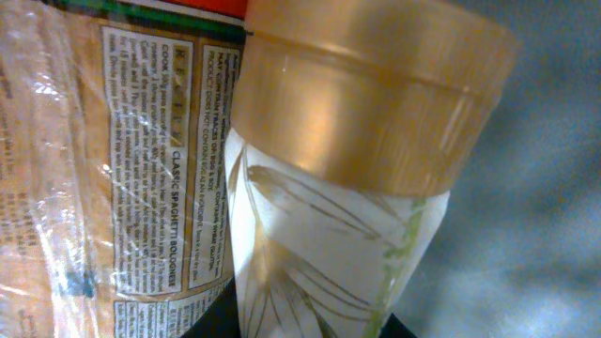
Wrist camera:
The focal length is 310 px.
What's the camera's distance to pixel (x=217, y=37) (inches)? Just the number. 2.9
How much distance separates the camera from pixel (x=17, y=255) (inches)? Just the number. 3.2
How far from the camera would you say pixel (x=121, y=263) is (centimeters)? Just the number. 8.5
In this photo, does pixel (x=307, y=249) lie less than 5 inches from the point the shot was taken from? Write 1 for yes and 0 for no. 1
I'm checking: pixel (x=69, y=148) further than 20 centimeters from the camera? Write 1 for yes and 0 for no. 0
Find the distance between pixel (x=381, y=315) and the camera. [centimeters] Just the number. 6.1
